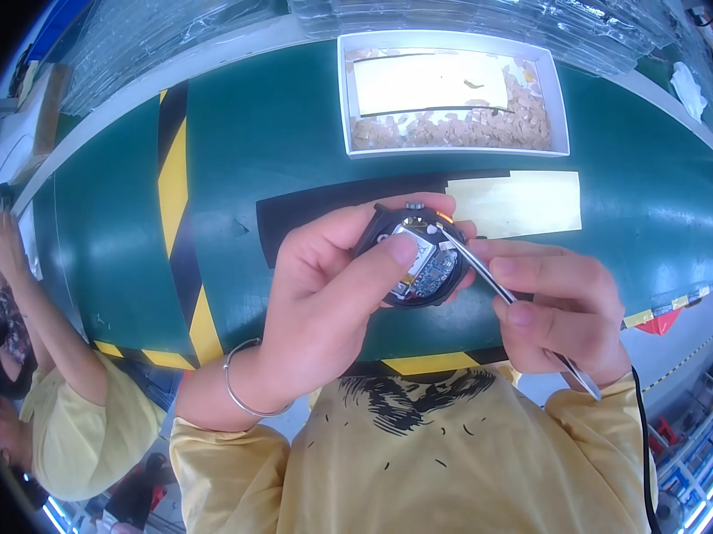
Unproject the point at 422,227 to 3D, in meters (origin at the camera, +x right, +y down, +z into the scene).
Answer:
(0.029, -0.017, 0.118)

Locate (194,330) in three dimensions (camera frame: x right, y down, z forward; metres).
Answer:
(-0.169, 0.065, 0.244)

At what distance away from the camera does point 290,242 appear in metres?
0.13

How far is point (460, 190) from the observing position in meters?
0.19

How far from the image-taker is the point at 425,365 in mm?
234

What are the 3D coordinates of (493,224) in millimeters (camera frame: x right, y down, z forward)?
(109, -35, 199)

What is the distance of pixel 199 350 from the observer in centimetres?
25.1

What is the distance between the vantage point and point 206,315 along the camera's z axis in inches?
9.33

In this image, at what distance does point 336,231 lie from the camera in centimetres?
12.6

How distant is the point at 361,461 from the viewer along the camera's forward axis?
7.19 inches

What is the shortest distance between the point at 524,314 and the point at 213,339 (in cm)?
26.6

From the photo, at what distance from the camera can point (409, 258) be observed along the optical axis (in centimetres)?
11.4

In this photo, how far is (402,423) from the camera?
0.22 metres
